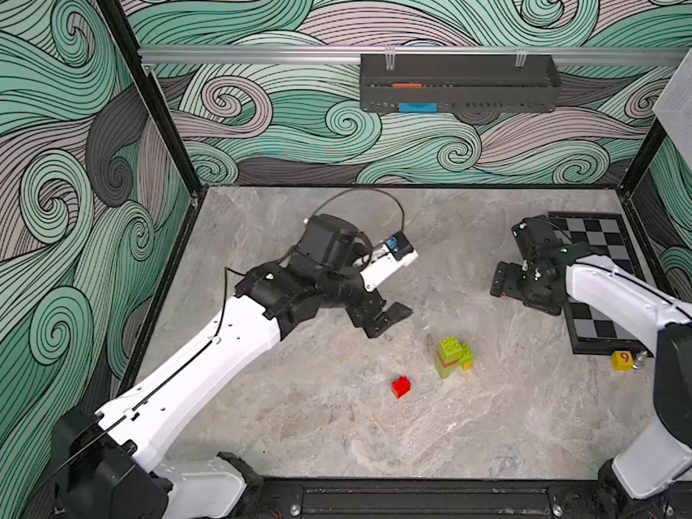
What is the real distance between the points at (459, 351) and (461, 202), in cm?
48.5
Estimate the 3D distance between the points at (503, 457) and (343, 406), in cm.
30.2
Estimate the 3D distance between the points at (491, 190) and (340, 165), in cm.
41.6
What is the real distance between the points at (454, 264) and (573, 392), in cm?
36.2
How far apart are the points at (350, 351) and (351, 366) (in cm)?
3.5
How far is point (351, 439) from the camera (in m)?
0.826
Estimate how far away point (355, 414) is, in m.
0.855
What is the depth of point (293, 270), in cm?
58.3
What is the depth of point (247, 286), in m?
0.527
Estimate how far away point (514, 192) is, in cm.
123.4
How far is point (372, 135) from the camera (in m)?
1.161
